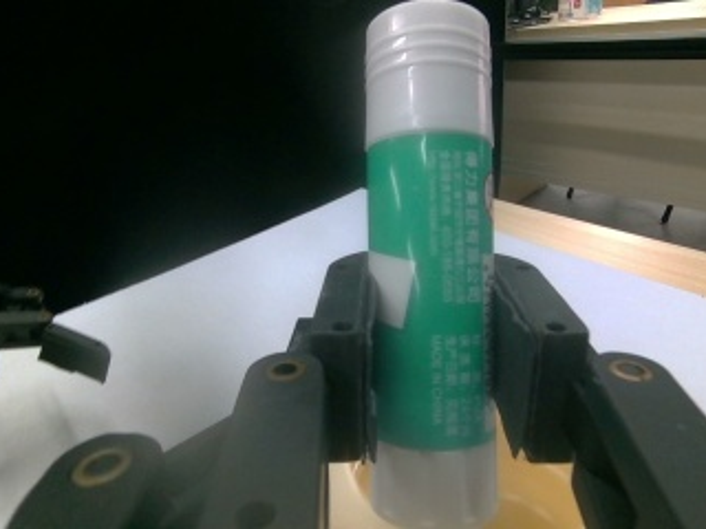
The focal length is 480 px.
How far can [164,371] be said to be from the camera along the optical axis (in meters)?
0.353

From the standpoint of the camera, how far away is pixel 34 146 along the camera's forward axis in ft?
2.008

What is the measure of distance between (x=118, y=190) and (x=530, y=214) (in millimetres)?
542

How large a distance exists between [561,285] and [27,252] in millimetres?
646

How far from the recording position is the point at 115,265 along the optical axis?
705 millimetres

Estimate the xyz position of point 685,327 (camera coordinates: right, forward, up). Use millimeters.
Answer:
(214, 293, -41)

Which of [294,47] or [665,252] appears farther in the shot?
[294,47]

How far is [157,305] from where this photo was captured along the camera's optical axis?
1.448 feet

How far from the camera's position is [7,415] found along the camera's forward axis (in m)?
0.338

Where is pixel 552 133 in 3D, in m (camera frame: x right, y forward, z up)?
(0.641, 1.494, 0.421)

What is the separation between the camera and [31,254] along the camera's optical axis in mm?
646

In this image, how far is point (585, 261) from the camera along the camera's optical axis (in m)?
0.380

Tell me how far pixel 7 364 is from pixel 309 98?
55.7cm

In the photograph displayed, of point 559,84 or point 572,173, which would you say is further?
point 572,173

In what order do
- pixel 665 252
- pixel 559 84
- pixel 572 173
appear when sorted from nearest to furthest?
1. pixel 665 252
2. pixel 559 84
3. pixel 572 173

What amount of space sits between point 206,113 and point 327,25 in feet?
0.782

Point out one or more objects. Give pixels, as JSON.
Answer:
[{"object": "green-and-white glue stick", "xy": [431, 221]}, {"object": "cream wooden cup", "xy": [537, 499]}]

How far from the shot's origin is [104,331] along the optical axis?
0.416 metres
